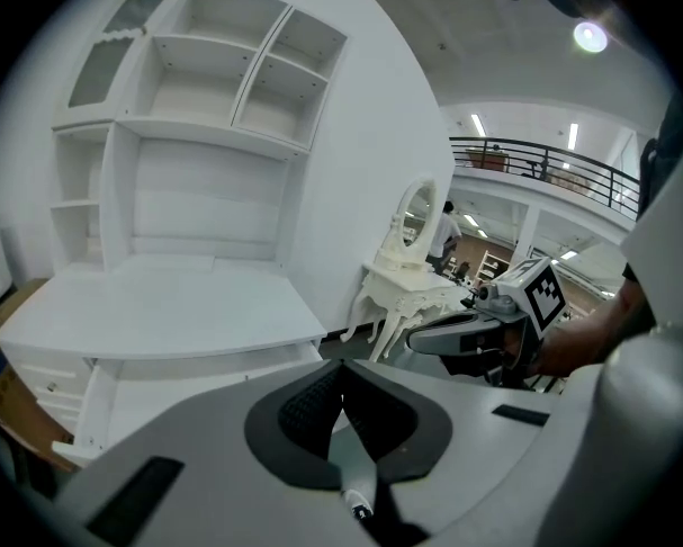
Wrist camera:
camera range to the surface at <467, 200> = 12.5 feet
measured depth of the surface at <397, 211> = 4.3 feet
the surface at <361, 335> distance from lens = 5.5 feet
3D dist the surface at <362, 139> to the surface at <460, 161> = 13.9 feet
